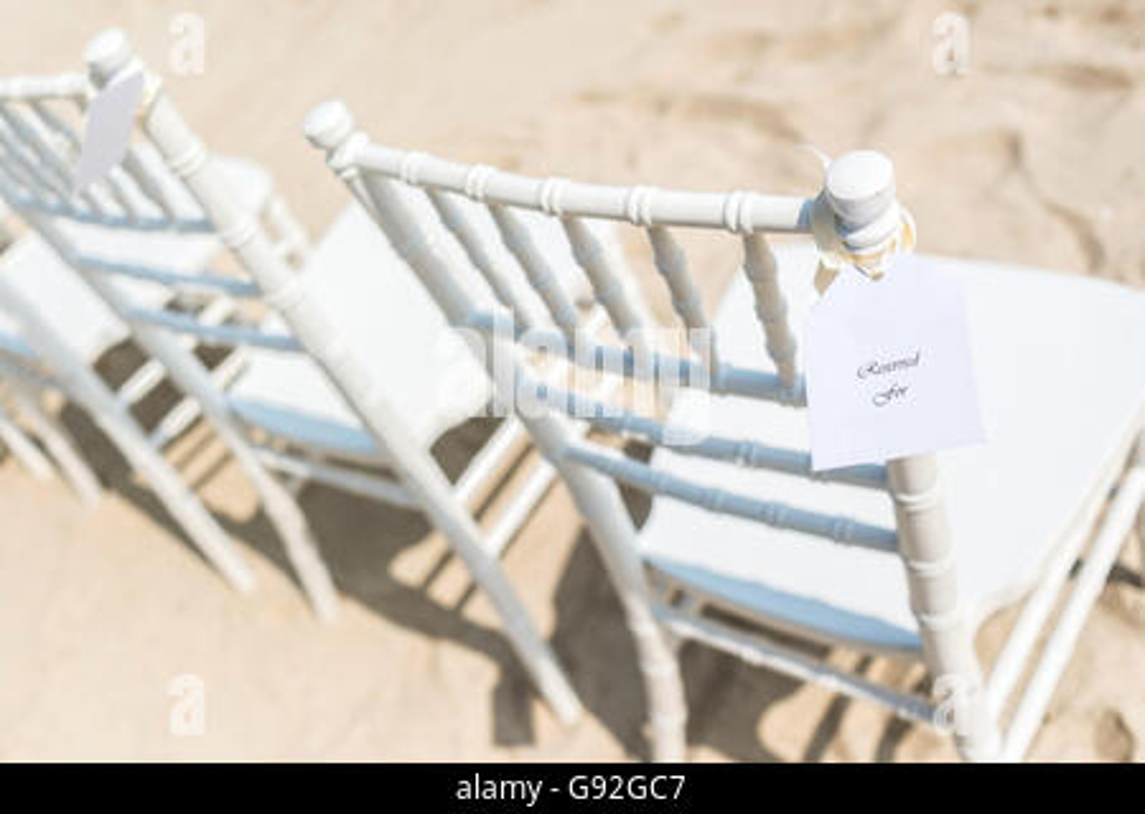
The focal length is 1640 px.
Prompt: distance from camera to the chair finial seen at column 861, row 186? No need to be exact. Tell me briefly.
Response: 71 centimetres or so.

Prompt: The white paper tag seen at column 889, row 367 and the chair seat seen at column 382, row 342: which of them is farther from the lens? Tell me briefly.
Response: I'd go with the chair seat.

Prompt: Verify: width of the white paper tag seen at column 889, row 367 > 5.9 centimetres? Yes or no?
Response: Yes.

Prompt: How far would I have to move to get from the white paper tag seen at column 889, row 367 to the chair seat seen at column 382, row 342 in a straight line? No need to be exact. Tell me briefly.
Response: Approximately 74 centimetres.

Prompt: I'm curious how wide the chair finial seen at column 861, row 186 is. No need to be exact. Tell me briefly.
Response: Something like 3 centimetres.

